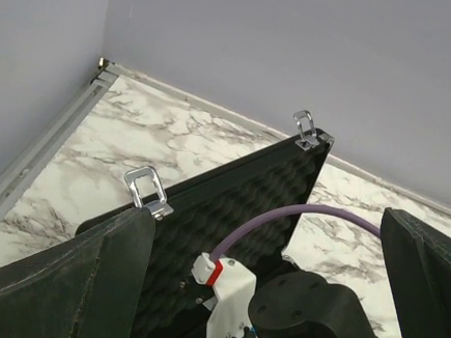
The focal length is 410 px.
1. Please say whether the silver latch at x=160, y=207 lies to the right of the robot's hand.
No
